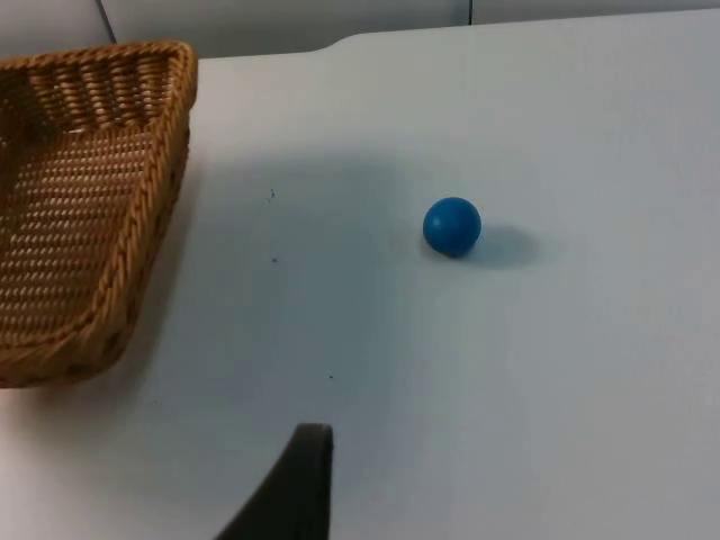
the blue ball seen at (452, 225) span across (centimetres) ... 4
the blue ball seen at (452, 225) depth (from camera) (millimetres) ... 487
